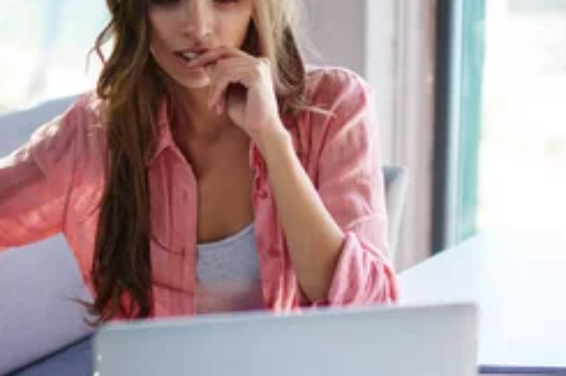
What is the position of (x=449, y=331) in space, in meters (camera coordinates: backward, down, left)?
(-1.25, 0.13, -0.15)

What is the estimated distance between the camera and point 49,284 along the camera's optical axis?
2515 millimetres

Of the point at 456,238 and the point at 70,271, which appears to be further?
the point at 456,238

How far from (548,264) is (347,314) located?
0.95 m

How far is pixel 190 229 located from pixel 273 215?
0.42 feet

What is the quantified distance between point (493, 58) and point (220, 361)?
2281mm

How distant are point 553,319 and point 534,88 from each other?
149 centimetres

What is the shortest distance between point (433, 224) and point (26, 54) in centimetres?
109

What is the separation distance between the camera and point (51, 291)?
2.52 m

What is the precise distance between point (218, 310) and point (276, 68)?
1.18 feet

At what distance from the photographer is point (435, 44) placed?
3.39 meters

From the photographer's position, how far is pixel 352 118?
2.03m

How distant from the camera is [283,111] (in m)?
2.04

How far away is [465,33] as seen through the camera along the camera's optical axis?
3378mm

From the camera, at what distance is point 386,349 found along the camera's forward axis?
1.24 meters

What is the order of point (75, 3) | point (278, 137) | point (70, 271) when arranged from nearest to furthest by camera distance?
point (278, 137), point (70, 271), point (75, 3)

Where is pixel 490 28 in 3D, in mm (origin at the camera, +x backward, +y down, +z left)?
(-3352, -376, -490)

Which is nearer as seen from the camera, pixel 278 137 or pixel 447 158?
pixel 278 137

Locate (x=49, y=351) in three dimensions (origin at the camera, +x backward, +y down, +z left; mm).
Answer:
(-2541, 298, 424)

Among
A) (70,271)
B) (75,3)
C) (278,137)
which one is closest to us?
(278,137)

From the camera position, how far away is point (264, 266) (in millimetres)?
1989

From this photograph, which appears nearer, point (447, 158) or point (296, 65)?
point (296, 65)

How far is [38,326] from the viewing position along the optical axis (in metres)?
2.49
